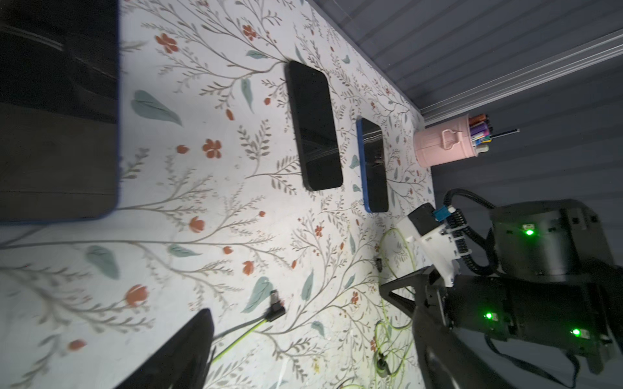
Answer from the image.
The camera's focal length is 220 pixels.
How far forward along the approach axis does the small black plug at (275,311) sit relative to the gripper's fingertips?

The small black plug at (275,311) is 72 millimetres ahead.

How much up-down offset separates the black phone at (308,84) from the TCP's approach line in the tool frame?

It's 80 millimetres up.

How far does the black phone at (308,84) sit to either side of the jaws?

3 millimetres to the left, approximately.

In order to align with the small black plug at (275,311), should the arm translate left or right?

Left, judging by the image.

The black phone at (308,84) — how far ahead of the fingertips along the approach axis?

About 241 millimetres, forward only.

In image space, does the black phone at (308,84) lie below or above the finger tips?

In the picture, the black phone at (308,84) is above the finger tips.

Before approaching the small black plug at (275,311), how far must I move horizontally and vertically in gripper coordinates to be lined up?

The alignment correction needed for the small black plug at (275,311) in the gripper's frame is 32 millimetres to the left and 93 millimetres down.

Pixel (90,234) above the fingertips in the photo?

Yes.

